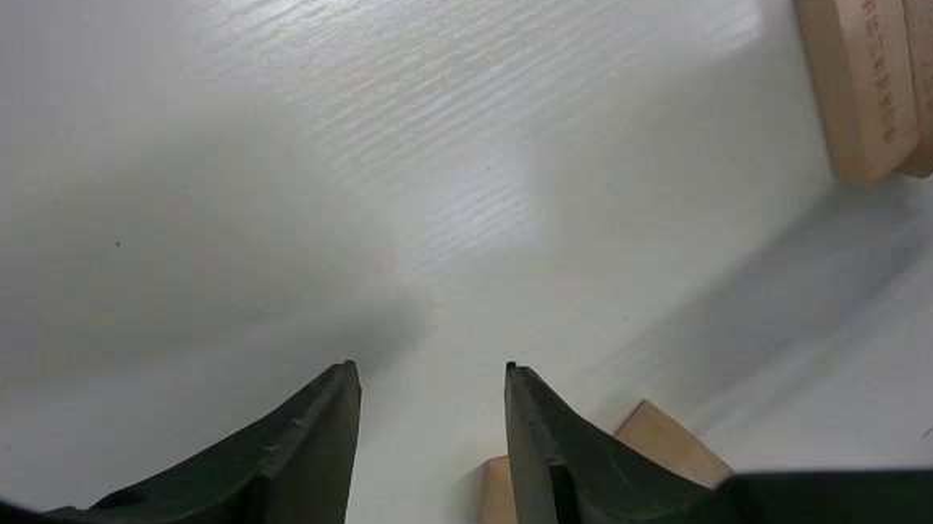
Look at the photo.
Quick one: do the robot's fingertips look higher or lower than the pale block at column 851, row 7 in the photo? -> In the photo, the robot's fingertips appear lower than the pale block at column 851, row 7.
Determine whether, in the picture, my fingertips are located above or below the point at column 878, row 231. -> In the picture, the fingertips are below the point at column 878, row 231.
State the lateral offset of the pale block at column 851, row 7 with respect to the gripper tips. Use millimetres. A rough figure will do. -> Just about 124mm right.
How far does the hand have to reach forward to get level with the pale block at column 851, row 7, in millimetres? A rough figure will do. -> 102mm or so.
